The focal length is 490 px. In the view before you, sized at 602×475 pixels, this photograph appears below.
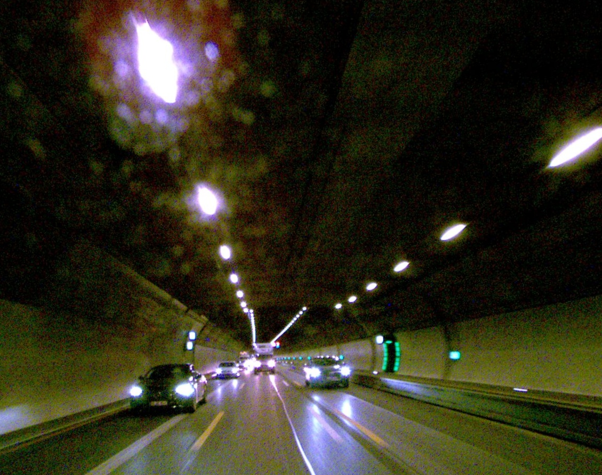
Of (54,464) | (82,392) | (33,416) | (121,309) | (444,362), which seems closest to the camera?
(54,464)

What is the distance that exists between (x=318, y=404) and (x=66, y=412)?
27.0ft

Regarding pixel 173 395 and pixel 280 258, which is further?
pixel 280 258

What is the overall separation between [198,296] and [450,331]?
13.4 meters

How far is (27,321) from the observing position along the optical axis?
11433mm

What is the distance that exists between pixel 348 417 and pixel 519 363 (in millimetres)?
9560

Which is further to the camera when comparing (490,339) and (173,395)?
(490,339)

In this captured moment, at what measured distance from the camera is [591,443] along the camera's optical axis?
7131 millimetres

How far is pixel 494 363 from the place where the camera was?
67.9ft

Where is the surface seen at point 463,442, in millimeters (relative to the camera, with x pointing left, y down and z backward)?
(-3041, 3801, -8699)

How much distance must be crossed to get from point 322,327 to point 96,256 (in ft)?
178

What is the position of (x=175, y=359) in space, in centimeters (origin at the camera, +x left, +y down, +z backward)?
(831, 780, -3039)

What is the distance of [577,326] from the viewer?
15600 mm

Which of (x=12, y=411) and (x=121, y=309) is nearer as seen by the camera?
(x=12, y=411)

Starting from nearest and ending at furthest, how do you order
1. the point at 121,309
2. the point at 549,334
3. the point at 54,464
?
the point at 54,464 → the point at 549,334 → the point at 121,309

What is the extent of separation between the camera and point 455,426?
10.4 meters

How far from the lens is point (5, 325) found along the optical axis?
34.4ft

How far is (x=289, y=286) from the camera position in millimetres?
24752

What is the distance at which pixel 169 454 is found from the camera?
790cm

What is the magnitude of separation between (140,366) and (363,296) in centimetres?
1273

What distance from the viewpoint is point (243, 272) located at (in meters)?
20.2

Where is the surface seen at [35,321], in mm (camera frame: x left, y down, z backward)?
(6813, 2092, -11879)

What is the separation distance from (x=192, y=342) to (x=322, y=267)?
21232 mm
